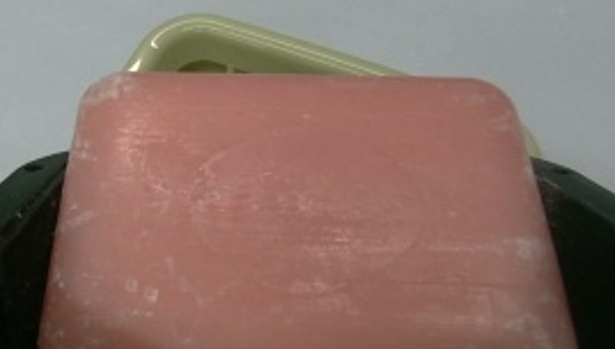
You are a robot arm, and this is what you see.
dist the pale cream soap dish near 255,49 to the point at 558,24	4.6 inches
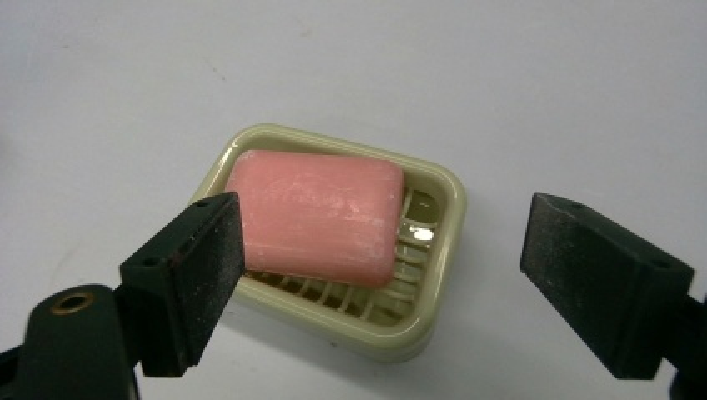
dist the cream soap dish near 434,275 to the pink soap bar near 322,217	1.9 inches
